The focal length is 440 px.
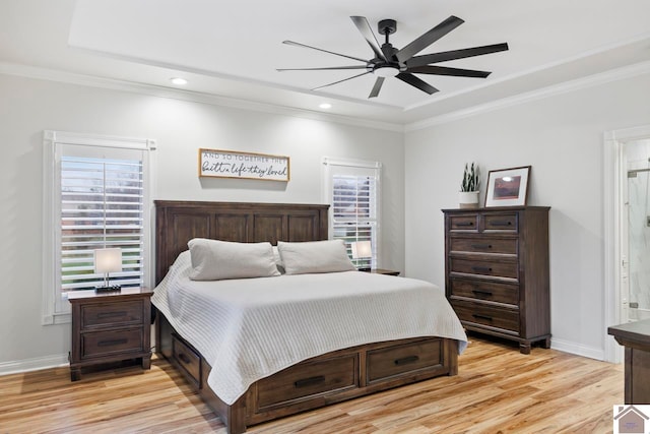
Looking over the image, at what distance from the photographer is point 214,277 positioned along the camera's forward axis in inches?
153

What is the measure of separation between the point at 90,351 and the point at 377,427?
2409 millimetres

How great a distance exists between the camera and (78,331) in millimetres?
3576

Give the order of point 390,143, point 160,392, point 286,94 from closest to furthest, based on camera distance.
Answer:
1. point 160,392
2. point 286,94
3. point 390,143

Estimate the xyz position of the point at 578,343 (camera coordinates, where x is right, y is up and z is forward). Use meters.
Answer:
(2.43, -1.21, 4.27)

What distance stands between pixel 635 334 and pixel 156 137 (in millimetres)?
4182

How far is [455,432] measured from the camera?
2658 millimetres

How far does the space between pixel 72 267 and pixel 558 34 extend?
4.42 m

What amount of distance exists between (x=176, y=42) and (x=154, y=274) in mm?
2184

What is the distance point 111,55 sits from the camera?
3688 millimetres

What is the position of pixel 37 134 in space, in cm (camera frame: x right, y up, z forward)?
(-251, 72, 388)

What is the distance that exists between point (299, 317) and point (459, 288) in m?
2.62

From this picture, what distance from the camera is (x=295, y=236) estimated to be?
5090mm

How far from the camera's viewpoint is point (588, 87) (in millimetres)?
4215

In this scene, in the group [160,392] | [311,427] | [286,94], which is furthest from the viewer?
[286,94]

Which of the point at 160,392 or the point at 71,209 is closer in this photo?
the point at 160,392

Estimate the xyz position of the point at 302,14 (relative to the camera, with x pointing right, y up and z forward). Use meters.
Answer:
(-0.16, 1.39, 3.07)

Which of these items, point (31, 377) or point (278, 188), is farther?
point (278, 188)

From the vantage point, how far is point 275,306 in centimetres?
288

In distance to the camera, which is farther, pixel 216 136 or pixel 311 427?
pixel 216 136

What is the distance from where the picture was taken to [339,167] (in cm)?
560

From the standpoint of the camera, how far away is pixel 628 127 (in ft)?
12.9

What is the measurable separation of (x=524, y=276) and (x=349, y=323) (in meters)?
2.10
